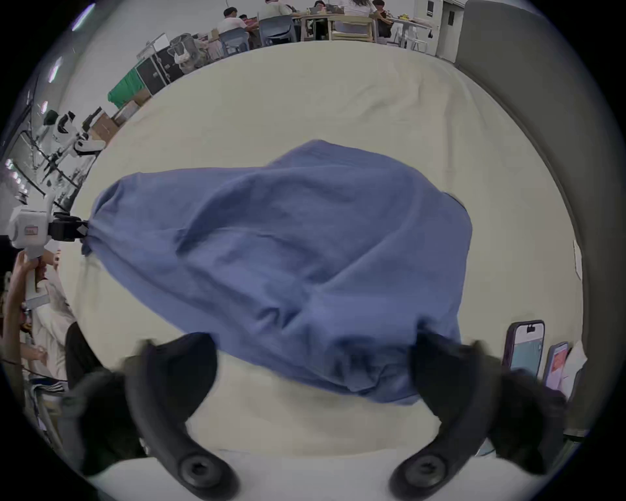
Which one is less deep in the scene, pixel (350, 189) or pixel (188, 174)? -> pixel (350, 189)
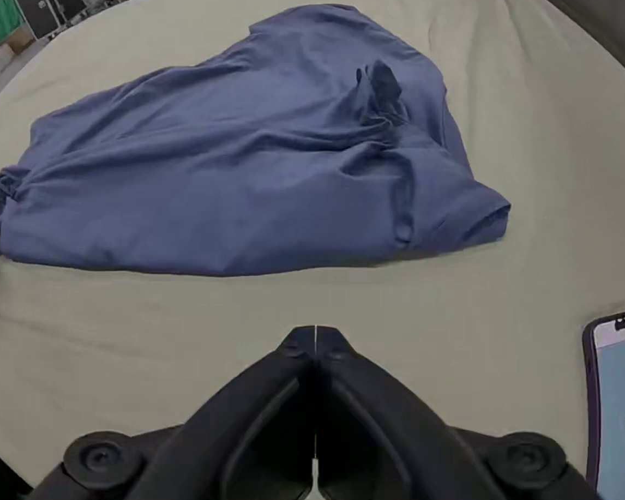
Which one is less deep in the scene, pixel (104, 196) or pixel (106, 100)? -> pixel (104, 196)
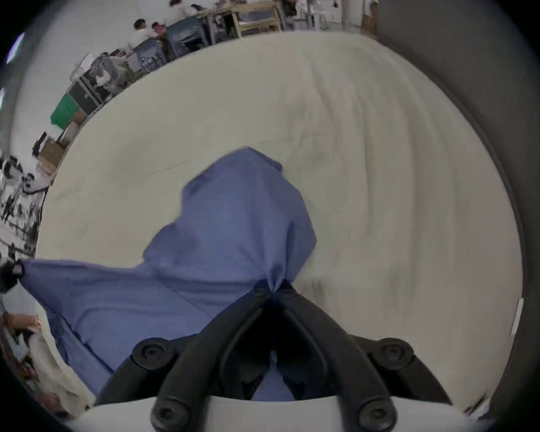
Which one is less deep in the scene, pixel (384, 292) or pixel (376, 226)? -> pixel (384, 292)
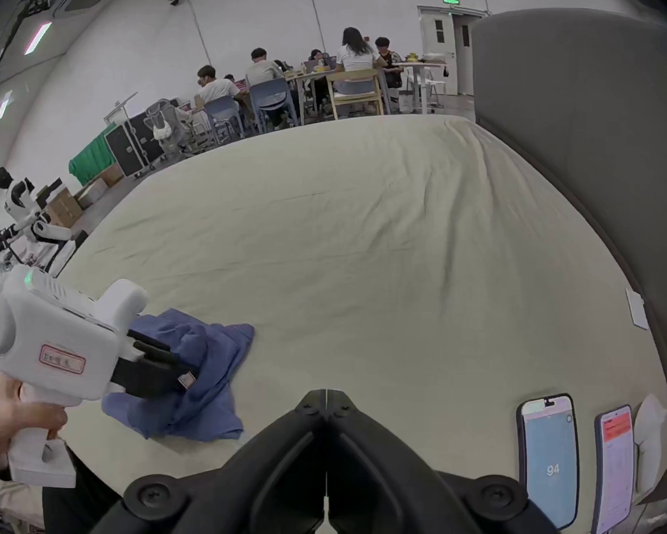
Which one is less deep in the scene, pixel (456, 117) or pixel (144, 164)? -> pixel (456, 117)
